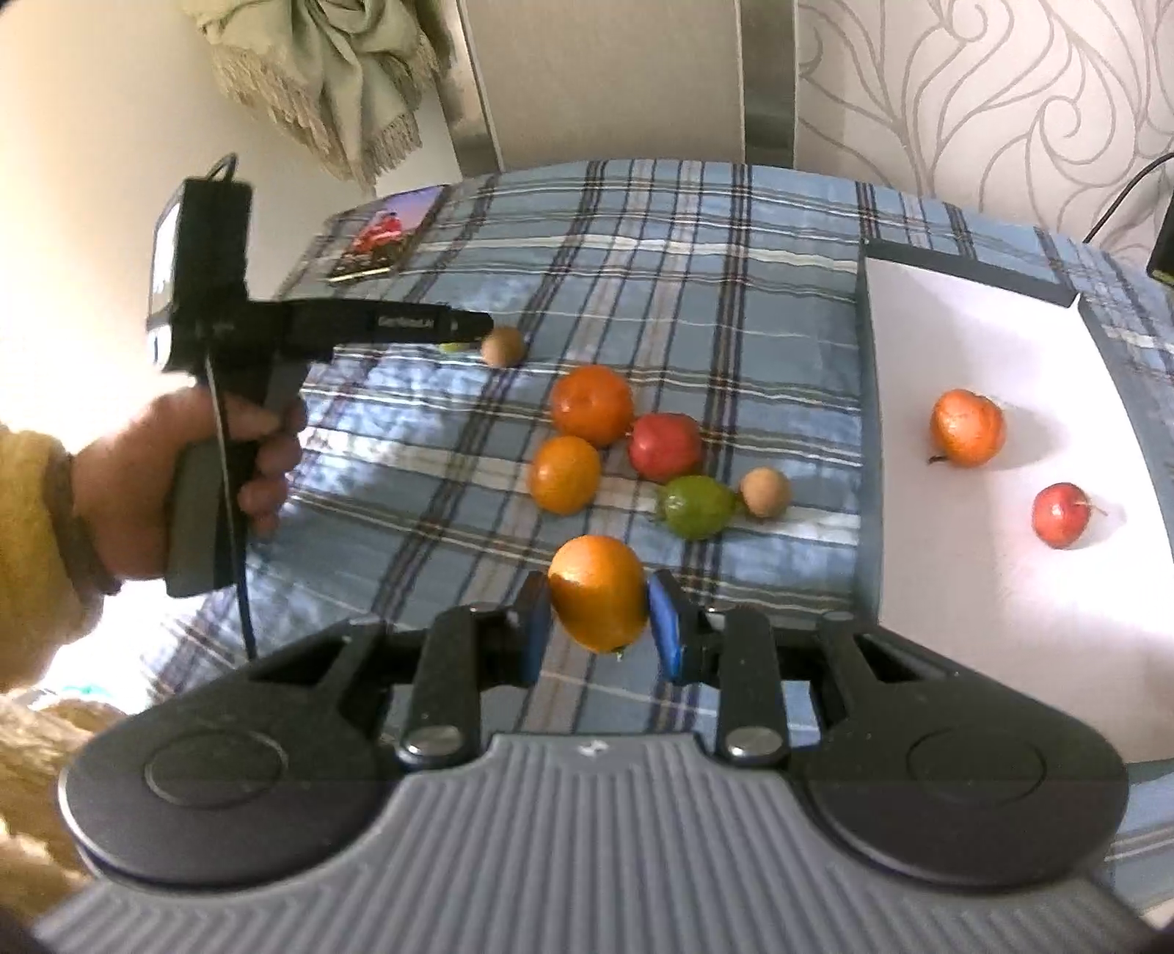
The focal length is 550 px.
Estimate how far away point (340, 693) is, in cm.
6.1
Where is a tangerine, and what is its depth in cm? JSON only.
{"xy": [564, 468], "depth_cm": 23.3}
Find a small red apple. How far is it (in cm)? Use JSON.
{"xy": [1062, 511], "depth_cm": 17.1}
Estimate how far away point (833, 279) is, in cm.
33.4
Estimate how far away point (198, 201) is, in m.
0.155
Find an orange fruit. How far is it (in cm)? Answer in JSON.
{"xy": [596, 577], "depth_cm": 12.5}
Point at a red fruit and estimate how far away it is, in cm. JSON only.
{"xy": [666, 442], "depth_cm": 23.1}
